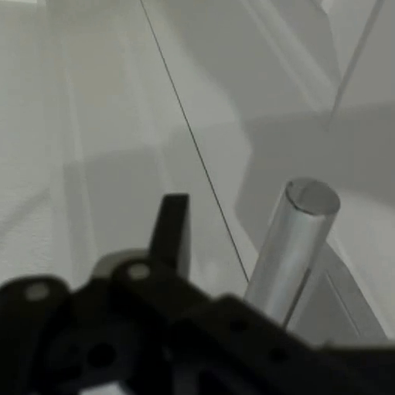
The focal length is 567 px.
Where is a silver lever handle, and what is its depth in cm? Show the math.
Location: (291, 251)
Edge pixels: (265, 237), (313, 258)
Span in pixels = √((313 − 265)² + (258 − 237)²) = 52 px
Actual span ≈ 1.8 cm
Distance = focal length × actual span / span in pixels = 567 × 1.8 / 52 = 19.6 cm
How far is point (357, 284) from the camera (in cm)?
26.4
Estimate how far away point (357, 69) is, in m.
0.27
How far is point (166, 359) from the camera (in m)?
0.10
